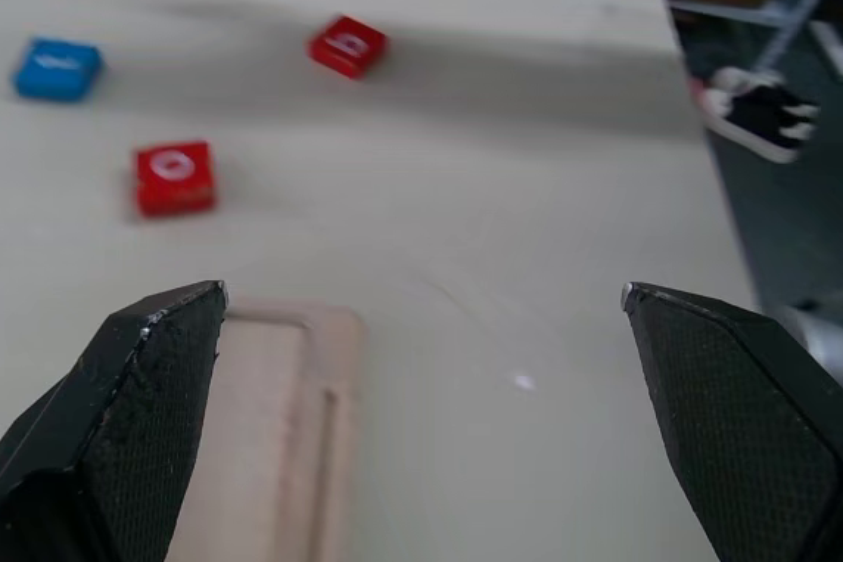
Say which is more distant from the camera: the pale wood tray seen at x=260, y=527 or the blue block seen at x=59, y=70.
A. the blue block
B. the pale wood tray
A
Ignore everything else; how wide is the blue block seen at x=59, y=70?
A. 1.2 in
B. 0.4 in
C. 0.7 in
A
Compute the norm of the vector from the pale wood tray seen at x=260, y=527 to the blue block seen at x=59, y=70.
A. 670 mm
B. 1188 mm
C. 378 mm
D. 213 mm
D
